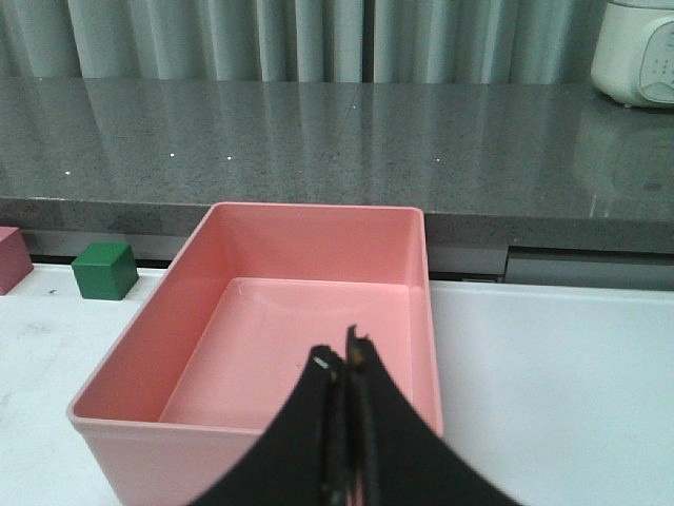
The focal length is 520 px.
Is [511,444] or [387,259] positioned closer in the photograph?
[511,444]

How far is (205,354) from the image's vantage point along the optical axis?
1.709 feet

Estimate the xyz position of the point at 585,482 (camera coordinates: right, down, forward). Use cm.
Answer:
(19.2, 18.4, 40.0)

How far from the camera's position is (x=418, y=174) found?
688 mm

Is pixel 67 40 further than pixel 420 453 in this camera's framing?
Yes

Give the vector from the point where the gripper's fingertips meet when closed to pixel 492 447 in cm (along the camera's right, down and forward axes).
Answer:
(12.7, 13.7, 31.1)

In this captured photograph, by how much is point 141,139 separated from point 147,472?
1.907 ft

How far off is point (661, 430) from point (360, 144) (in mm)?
518

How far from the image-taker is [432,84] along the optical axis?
1.081m

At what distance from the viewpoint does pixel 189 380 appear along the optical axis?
491 mm

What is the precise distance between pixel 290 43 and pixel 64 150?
0.581 metres

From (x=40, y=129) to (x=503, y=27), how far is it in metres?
0.894

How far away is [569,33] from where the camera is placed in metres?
1.062

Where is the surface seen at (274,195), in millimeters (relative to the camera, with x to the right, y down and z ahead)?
(-73, -55, 635)

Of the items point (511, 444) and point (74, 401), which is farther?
point (511, 444)

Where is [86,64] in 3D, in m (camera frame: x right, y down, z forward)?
(-0.565, -0.402, 1.198)

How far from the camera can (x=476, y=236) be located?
0.598 meters

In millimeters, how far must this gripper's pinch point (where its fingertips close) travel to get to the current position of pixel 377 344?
425

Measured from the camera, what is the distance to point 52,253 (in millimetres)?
678

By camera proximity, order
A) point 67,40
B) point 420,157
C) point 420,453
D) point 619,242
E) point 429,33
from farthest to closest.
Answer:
point 67,40 > point 429,33 > point 420,157 > point 619,242 > point 420,453

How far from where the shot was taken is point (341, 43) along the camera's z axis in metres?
1.122

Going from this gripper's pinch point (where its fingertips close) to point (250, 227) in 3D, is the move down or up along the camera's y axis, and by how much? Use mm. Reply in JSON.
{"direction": "up", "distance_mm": 48}

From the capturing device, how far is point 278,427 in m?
0.080

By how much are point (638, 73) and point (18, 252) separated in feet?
3.164

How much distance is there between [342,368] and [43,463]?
1.415 feet

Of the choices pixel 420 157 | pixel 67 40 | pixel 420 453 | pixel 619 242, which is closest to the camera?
pixel 420 453

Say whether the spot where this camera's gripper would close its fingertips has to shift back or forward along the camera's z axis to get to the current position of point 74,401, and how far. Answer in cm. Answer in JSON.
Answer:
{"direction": "forward", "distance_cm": 22.8}
